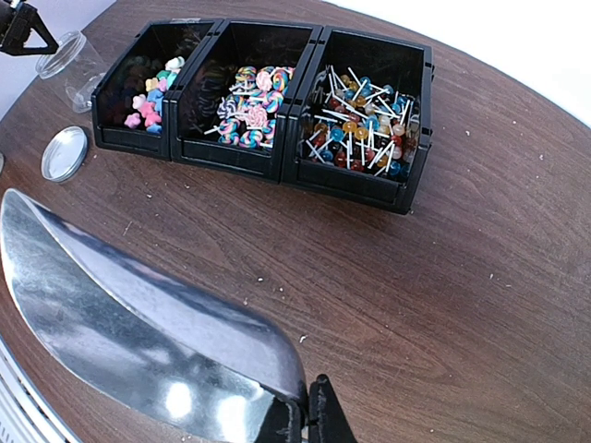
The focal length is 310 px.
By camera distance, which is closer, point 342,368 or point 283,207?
point 342,368

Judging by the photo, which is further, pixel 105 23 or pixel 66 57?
pixel 105 23

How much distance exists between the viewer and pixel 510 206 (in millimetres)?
297

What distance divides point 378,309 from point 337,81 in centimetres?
25.8

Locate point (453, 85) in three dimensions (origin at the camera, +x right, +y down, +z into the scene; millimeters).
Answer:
(207, -181, 361)

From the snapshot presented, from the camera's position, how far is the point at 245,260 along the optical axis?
0.960ft

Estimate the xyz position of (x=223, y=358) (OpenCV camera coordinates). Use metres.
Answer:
(-0.019, 0.034, 0.071)

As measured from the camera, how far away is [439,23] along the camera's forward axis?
388mm

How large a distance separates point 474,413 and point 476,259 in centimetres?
15.3

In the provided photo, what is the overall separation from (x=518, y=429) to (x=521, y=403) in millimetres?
28

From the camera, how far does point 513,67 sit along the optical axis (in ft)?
1.21

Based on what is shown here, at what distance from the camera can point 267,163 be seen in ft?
0.92

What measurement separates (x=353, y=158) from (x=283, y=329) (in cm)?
17.9

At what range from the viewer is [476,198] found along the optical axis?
30.2 cm

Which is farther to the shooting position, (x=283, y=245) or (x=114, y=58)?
(x=114, y=58)

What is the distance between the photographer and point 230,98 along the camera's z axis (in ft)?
1.16

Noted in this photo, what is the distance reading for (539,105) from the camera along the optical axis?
34.8 centimetres
